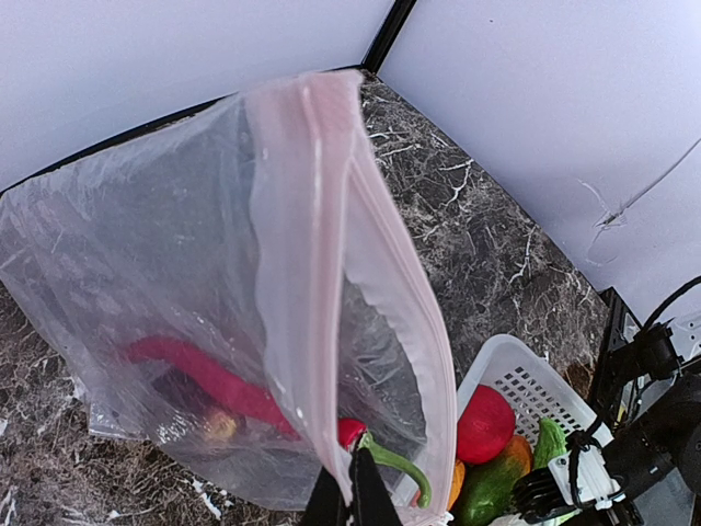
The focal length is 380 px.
Q: Estimate the extra distance from the camera to pixel [335, 37] compared with pixel [492, 402]. In centimeters, please. Tell me briefly.
A: In this image, pixel [335, 37] is behind pixel [492, 402] by roughly 30 cm.
Q: I need to know which of pixel [443, 56] and pixel [516, 29] is farther from the camera. Tell me briefly.
A: Of the pair pixel [443, 56] and pixel [516, 29], the one farther out is pixel [443, 56].
Q: How far does pixel [492, 402] sit from pixel [443, 56] in centimeters? Tell me briefly.
A: The 3D distance between pixel [443, 56] and pixel [492, 402] comes to 65 cm.
